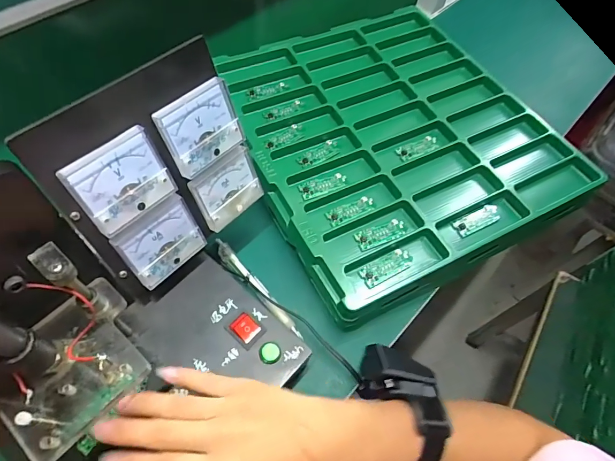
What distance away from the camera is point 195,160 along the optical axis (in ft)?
1.03

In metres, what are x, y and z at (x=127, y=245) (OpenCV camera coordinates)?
(-0.142, 0.012, 0.301)

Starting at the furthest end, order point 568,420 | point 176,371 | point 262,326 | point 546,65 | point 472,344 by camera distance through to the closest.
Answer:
1. point 472,344
2. point 546,65
3. point 568,420
4. point 262,326
5. point 176,371

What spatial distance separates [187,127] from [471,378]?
1119 mm

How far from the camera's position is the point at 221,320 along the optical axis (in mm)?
346

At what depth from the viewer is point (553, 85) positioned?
0.79 m

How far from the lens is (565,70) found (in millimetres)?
776

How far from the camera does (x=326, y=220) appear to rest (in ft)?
1.41

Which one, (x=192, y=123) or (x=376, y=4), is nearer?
(x=192, y=123)

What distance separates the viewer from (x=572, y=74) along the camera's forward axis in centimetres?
74.7

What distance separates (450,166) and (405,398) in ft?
0.97

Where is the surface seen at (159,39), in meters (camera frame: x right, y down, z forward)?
(-0.443, -0.568, 1.157)

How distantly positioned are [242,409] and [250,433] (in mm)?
16

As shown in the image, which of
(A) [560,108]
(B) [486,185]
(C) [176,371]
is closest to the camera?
(C) [176,371]

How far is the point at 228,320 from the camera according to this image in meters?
0.35

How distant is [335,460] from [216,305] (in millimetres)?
164

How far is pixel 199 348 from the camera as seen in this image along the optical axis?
1.091 ft

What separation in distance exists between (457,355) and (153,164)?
3.616 ft

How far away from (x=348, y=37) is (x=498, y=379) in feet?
3.21

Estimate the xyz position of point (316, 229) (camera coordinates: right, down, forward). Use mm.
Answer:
(9, -1, 414)

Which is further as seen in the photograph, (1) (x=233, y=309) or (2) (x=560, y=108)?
(2) (x=560, y=108)

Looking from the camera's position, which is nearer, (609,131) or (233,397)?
(233,397)

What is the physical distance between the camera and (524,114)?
55.7cm
